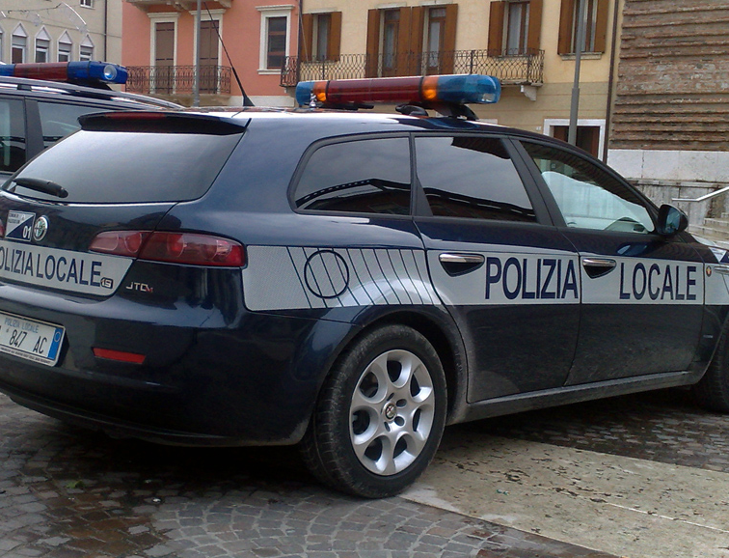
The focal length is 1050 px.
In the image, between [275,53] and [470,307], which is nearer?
[470,307]

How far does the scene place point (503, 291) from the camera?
429 cm

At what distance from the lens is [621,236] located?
4.91 metres

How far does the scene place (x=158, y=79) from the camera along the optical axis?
131 feet

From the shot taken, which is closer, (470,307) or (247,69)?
(470,307)

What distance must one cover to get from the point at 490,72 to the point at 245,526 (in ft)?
92.9

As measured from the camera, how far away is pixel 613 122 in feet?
97.5

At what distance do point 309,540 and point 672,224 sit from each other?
8.59ft

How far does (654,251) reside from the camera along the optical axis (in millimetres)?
5052

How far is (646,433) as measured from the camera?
16.8ft

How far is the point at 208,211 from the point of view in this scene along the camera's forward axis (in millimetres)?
3572

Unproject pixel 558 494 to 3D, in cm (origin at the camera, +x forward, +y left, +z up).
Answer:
(406, -75, -83)

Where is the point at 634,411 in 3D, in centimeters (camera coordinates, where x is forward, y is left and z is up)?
(563, -144, -71)

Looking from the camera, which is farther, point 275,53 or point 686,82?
point 275,53

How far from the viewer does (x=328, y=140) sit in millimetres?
3980

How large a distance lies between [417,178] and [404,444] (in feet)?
3.43

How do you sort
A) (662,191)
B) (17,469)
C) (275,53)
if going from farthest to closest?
(275,53) > (662,191) > (17,469)

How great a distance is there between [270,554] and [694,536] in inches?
58.2

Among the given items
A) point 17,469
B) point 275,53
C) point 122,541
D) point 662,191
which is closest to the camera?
point 122,541

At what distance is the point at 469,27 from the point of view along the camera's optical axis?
32.3 metres

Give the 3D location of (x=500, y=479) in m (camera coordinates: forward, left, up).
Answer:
(4.23, -0.55, -0.80)

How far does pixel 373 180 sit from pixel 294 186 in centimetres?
39

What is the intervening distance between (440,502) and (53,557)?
142cm
